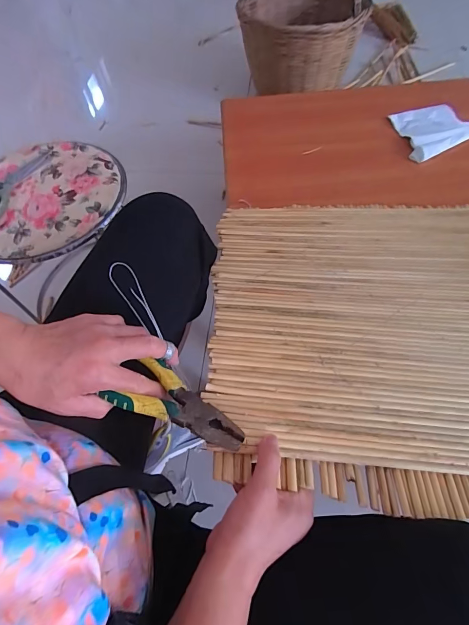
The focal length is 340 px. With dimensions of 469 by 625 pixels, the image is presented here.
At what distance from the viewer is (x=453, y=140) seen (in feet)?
2.250

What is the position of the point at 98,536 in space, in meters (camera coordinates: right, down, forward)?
(-0.107, 0.178, 0.271)

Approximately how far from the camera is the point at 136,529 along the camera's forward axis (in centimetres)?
30.3

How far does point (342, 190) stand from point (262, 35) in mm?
682

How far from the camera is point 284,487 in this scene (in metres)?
0.301

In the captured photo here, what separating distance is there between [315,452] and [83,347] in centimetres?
23.2

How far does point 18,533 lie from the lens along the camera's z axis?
18.7cm

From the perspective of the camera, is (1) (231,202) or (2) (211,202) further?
(2) (211,202)

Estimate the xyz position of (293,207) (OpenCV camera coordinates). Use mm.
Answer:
(108, -189, 614)

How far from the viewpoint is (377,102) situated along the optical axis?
30.89 inches

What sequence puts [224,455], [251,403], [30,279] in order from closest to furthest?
1. [224,455]
2. [251,403]
3. [30,279]

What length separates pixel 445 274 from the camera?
1.620 feet

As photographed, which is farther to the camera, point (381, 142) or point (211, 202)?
point (211, 202)

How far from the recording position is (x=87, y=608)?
0.690 ft

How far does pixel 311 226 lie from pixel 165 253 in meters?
0.268

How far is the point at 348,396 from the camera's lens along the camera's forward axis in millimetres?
363

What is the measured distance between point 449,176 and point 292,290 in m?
0.448

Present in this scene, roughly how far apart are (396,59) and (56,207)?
4.615ft

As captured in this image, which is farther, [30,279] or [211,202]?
[211,202]

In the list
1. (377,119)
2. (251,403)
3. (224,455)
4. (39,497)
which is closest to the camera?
(39,497)

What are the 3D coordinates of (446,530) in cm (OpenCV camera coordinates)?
(18.1, 18.6, 27.9)

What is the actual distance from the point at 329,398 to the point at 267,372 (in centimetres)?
7.2

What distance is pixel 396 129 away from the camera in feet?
2.425
